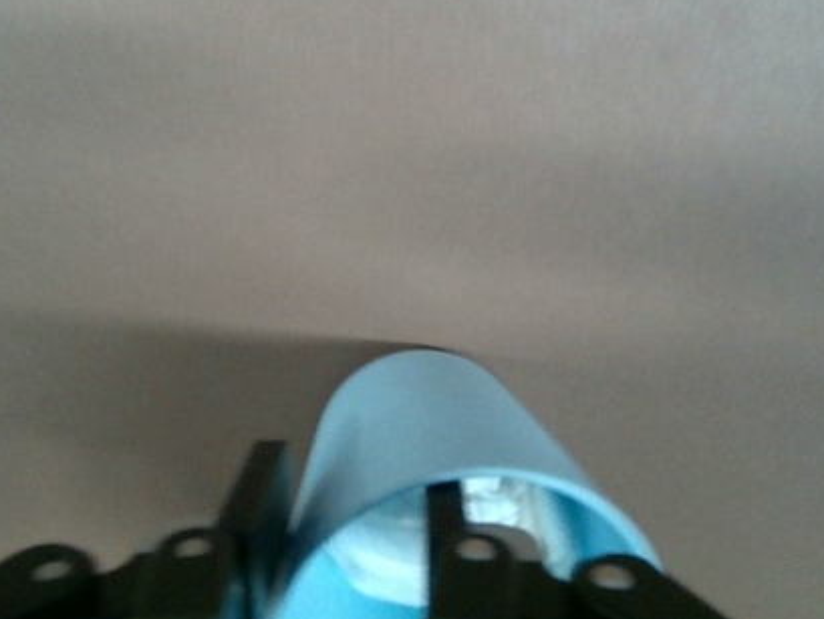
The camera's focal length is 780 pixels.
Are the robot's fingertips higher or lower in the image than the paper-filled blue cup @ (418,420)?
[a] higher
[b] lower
b
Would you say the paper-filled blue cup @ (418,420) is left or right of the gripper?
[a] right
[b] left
a
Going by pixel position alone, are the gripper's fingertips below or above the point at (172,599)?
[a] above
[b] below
a
